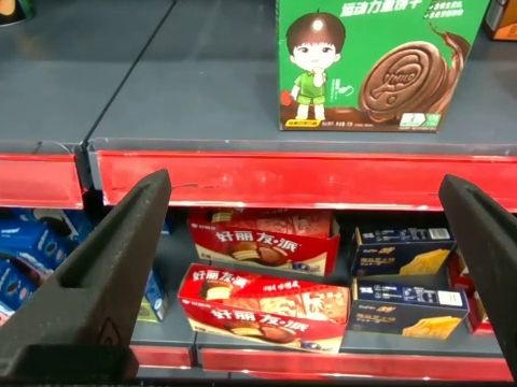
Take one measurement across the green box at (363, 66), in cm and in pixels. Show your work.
Real span ≈ 11.0 cm
Endpoints: (278, 66), (463, 66)
Span in pixels = 463 − 278 = 185 px
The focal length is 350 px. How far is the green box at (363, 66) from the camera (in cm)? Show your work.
Distance from the camera = focal length × real span ÷ span in pixels = 350 × 11.0 ÷ 185 = 20.8 cm
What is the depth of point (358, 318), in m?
0.502
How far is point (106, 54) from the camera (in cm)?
34.6
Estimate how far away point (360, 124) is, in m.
0.239
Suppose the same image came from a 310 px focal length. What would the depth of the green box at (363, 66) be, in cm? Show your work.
Distance from the camera = focal length × real span ÷ span in pixels = 310 × 11.0 ÷ 185 = 18.4 cm
